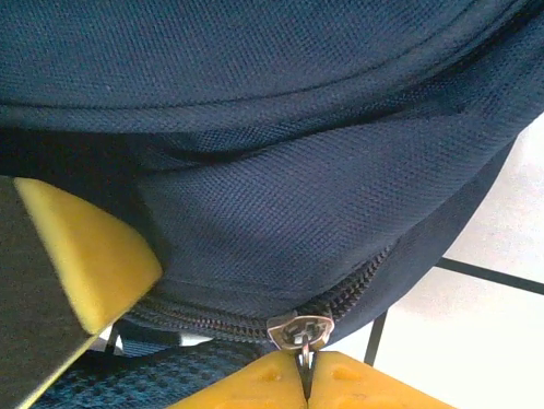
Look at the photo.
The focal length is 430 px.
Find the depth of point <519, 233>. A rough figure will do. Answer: About 15 cm.
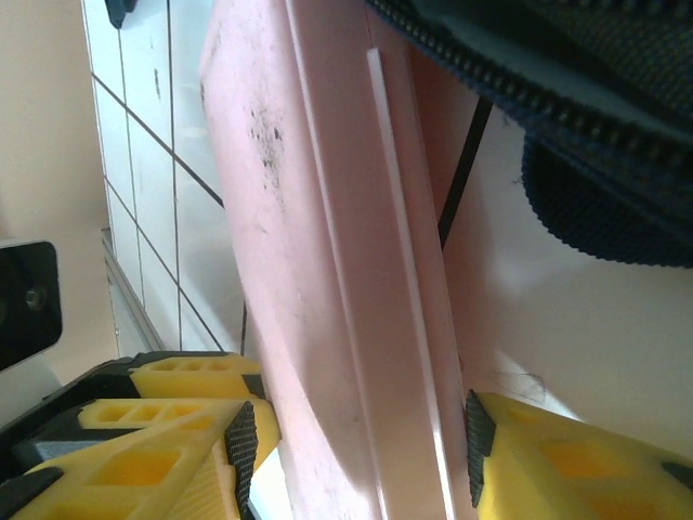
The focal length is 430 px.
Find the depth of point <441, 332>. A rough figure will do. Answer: About 10 cm.
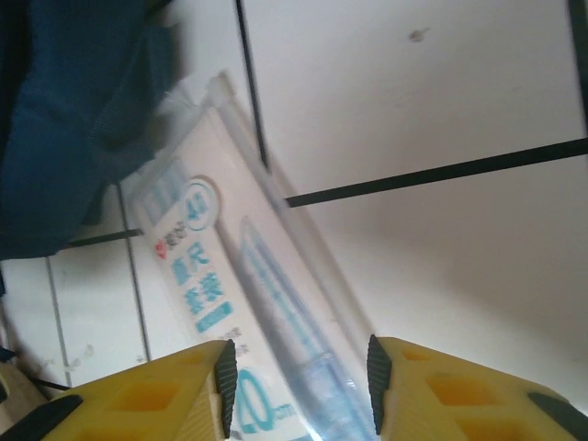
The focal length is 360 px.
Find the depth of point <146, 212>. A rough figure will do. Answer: About 18 cm.
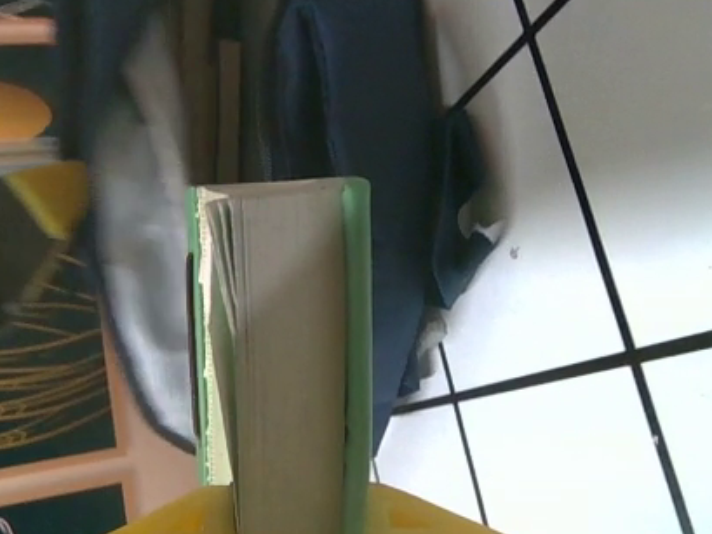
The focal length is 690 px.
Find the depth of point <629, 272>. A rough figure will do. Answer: About 19 cm.
